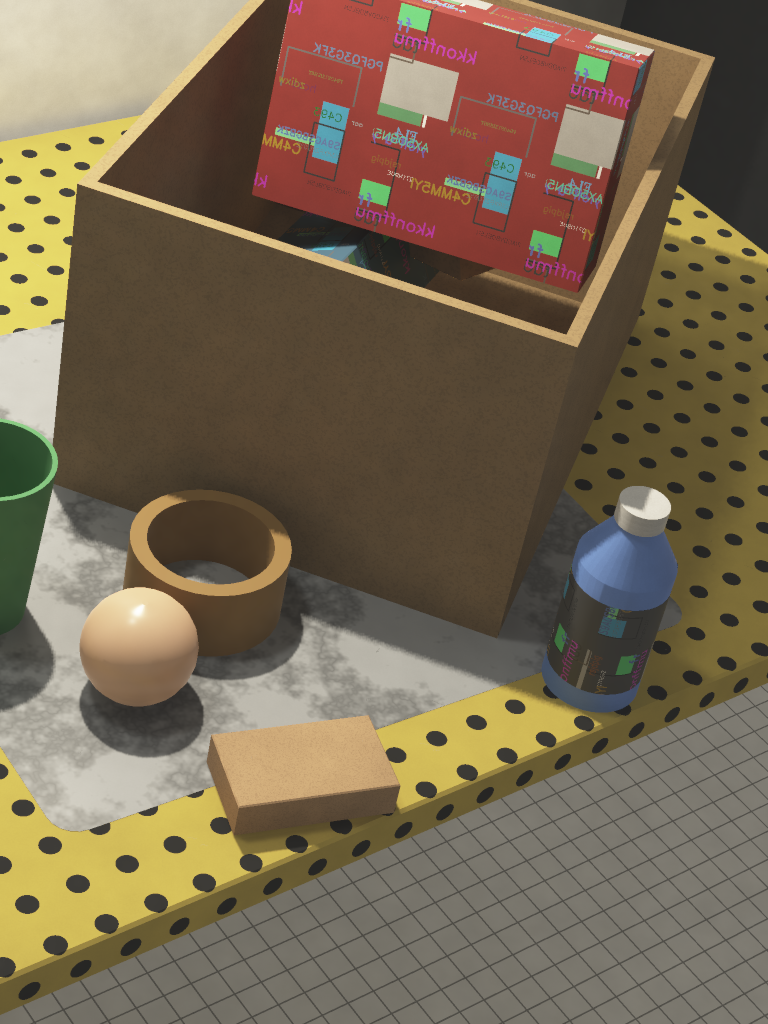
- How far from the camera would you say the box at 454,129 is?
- roughly 1.37 metres
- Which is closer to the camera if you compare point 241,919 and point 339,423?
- point 339,423
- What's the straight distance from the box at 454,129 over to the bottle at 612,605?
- roughly 0.33 metres
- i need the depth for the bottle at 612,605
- roughly 1.24 metres
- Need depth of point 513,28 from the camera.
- roughly 1.35 metres
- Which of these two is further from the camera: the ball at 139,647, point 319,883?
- point 319,883
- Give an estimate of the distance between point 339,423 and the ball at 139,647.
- roughly 0.19 metres
